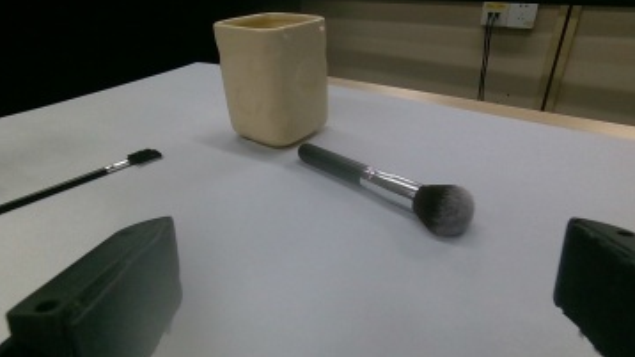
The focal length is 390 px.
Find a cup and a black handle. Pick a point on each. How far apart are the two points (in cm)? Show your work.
Cup: pixel (270, 43), depth ~ 31.4 cm
Black handle: pixel (343, 167), depth ~ 31.0 cm
Gap across the image ~ 11.8 cm
Depth gap = 31.4 - 31.0 = 0.4 cm
Total distance = sqrt(gap across the image**2 + depth gap**2) = sqrt(11.8**2 + 0.4**2) = 11.8 cm
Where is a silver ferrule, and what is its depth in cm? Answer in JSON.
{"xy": [385, 183], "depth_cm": 28.3}
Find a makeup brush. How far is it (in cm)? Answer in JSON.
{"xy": [440, 203], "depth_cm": 24.7}
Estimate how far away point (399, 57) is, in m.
1.56
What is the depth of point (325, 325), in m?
0.20
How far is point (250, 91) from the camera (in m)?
0.34
